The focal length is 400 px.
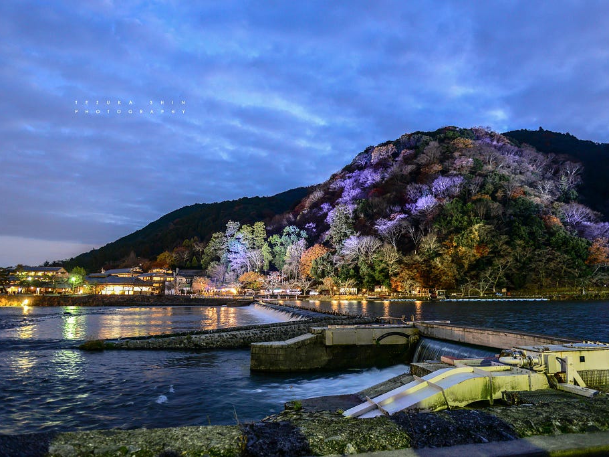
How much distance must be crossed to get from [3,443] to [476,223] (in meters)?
73.8

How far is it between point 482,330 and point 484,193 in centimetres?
6930

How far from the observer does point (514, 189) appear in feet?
251

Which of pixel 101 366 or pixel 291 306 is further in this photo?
pixel 291 306

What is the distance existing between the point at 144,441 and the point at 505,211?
80235mm

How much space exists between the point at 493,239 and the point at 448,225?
25.5ft

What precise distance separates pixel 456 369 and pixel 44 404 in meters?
12.6

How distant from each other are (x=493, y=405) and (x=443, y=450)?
427 cm

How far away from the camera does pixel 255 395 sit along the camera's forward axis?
13.6 m

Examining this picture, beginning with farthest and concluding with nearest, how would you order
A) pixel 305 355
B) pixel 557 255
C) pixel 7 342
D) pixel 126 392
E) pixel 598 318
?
pixel 557 255 > pixel 598 318 > pixel 7 342 > pixel 305 355 > pixel 126 392

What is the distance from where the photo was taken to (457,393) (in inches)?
275

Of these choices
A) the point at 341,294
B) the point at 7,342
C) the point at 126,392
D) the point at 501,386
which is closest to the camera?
the point at 501,386

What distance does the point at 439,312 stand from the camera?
4462 cm

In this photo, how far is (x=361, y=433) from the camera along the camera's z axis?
4.10m

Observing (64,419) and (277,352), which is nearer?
(64,419)

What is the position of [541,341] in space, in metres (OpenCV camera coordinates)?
(7.38, 3.52, 12.41)

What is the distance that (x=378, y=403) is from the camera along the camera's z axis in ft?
23.3

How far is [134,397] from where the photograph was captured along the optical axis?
44.0ft

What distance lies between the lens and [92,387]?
14.8 metres

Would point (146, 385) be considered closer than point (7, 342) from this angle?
Yes

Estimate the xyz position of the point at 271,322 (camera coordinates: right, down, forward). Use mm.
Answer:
(-3188, 8982, 38390)

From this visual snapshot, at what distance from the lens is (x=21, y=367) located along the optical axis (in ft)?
60.1

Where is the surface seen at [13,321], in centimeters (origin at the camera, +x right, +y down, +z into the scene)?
(-3114, 996, 4303)
